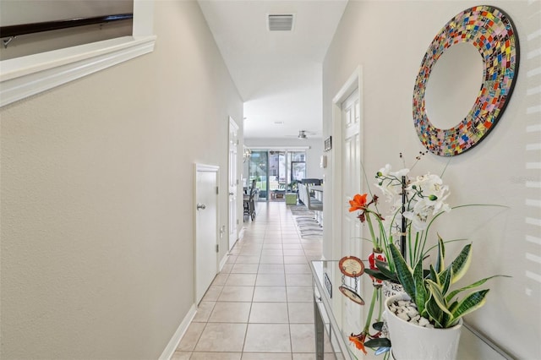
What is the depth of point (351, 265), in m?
0.947
